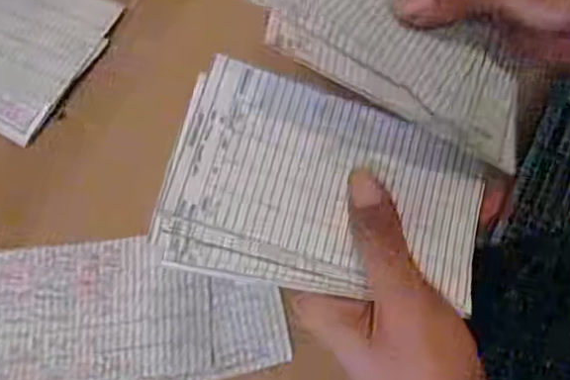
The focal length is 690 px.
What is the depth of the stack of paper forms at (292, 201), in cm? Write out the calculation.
Endpoints: (169, 157), (478, 214)
Physical size ≈ 14.7 cm
Apparent size = √((478 − 169)² + (214 − 157)²) = 314 px
Distance from the camera = focal length × physical size / apparent size = 690 × 14.7 / 314 = 32.3 cm
